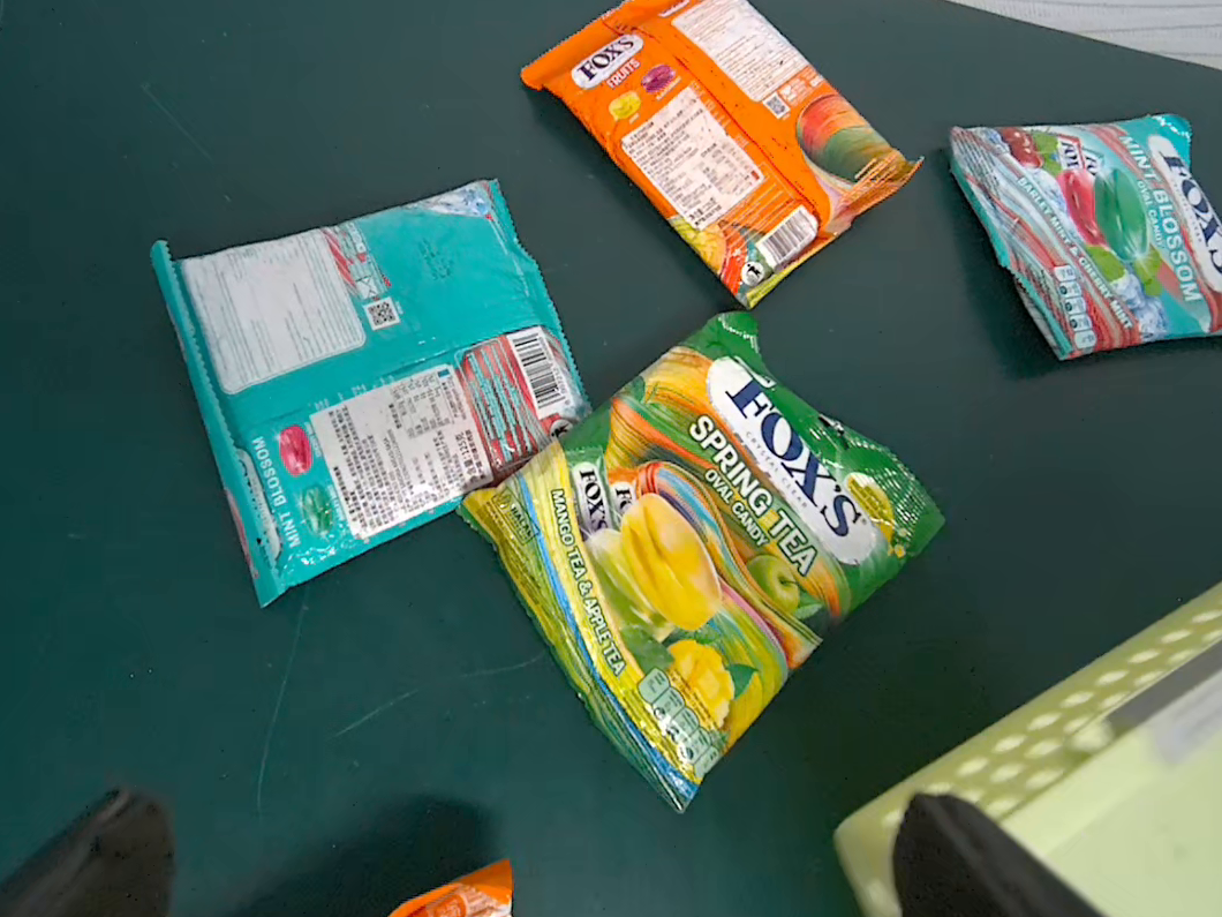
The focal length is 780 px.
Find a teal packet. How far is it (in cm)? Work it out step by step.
Pixel: (374, 347)
Opposite edges: (205, 425), (556, 315)
Size in the image = sqrt((556 - 205)^2 + (425 - 315)^2) = 368 px
Actual size ≈ 14.8 cm
Depth = focal length * actual size / size in the image = 780 * 14.8 / 368 = 31.4 cm
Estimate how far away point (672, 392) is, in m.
0.331
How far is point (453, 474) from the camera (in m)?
0.304
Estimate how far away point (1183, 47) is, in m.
0.502
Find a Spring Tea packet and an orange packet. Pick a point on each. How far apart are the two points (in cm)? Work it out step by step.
Spring Tea packet: at (711, 520), depth ≈ 31.5 cm
Orange packet: at (703, 102), depth ≈ 38.7 cm
Difference in the image plane ≈ 18.5 cm
Depth difference = 38.7 - 31.5 = 7.2 cm
Total distance = sqrt(difference in the image plane^2 + depth difference^2) = sqrt(18.5^2 + 7.2^2) = 19.9 cm
